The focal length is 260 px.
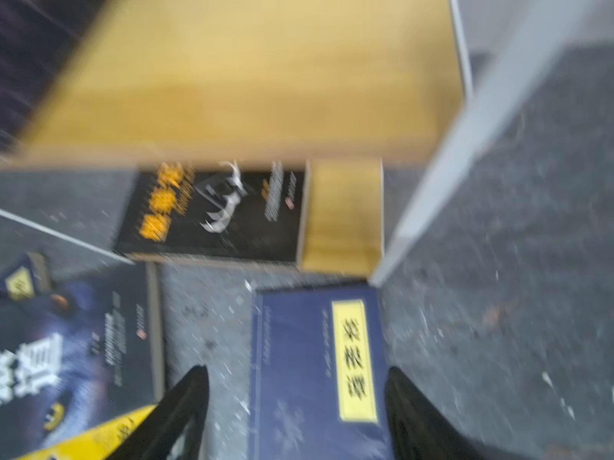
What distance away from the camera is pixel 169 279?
306mm

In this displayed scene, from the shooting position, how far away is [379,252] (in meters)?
0.25

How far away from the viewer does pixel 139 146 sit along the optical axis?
10.5cm

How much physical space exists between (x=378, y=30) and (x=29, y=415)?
408mm

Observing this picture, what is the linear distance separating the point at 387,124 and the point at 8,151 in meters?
0.17

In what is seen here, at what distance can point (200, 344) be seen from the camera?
0.27 metres

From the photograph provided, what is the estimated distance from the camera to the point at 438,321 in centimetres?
25.4

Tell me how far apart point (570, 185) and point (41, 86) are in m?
0.44

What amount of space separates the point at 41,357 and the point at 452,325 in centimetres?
41.7

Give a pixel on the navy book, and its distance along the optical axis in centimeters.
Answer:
(303, 378), 24.0 centimeters

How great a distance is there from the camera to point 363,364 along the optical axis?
0.769ft

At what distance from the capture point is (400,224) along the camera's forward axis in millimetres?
138

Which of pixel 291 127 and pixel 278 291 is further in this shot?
pixel 278 291

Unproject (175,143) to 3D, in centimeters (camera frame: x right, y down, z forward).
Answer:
(-5.3, -3.3, 10.2)

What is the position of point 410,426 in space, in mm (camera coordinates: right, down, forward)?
(30, 53, 76)

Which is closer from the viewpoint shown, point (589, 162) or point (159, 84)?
point (159, 84)

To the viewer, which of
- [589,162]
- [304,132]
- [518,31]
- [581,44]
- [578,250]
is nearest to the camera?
[518,31]

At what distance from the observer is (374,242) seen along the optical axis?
0.25 m
